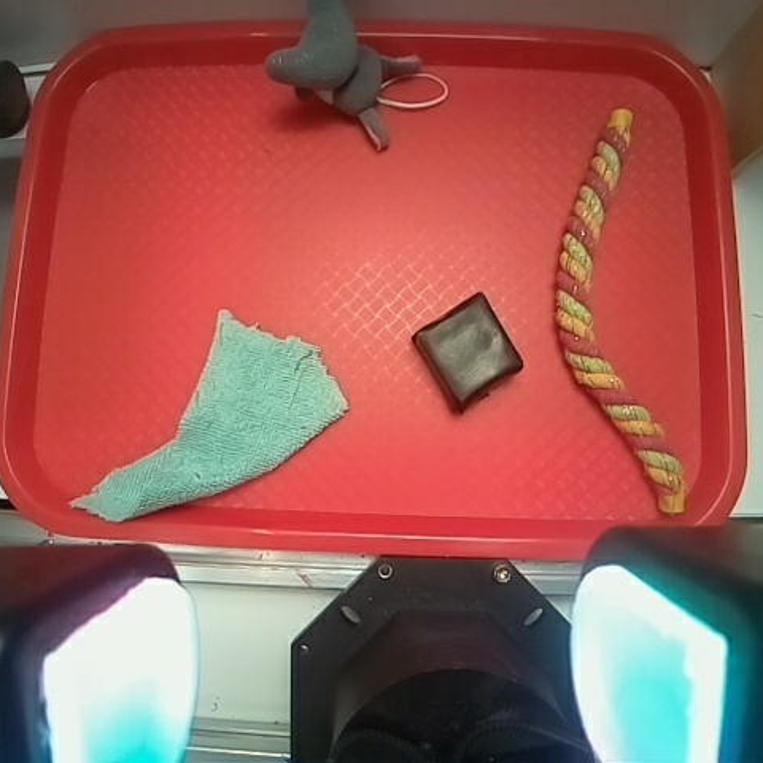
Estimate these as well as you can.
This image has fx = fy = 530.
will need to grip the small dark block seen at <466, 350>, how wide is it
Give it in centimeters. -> About 4.2 centimeters.
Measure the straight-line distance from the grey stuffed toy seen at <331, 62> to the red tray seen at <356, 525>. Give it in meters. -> I'd say 0.234 meters.
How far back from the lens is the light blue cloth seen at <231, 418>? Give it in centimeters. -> It's about 27.5 centimeters away.
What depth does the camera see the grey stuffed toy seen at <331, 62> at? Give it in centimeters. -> Maybe 25.5 centimeters.
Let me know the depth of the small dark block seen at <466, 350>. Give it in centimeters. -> About 26.3 centimeters.
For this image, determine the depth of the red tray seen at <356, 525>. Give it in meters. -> About 0.270 meters from the camera.
